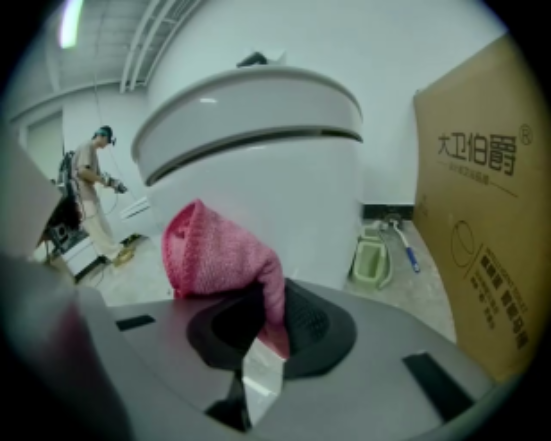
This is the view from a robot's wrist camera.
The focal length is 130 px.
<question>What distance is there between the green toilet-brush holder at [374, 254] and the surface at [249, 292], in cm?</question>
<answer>46.9</answer>
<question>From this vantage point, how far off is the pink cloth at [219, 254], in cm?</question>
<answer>7.9</answer>
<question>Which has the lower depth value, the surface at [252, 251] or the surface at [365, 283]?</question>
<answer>surface at [252, 251]</answer>
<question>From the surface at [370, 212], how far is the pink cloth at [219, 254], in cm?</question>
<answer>83.4</answer>
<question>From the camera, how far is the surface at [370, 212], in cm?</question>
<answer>66.7</answer>
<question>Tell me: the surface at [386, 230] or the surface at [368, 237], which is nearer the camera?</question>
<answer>surface at [368, 237]</answer>
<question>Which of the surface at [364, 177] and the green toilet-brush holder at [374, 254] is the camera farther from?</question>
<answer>surface at [364, 177]</answer>
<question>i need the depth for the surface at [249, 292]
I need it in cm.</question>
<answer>8.2</answer>
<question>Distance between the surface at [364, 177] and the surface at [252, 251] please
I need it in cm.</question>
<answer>74.5</answer>
